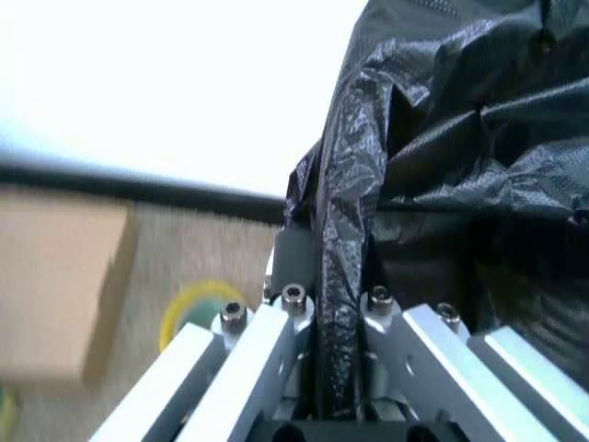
What depth would a depth sensor at the camera report for pixel (150, 95) in cm? Format: JSON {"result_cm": 41.1}
I'd like the distance from the camera to pixel (209, 39). In cm, please. Format: JSON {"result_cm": 37.3}
I'd like to know the distance between pixel (36, 338) and pixel (31, 365). In cm, please. Format: JSON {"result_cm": 2.4}
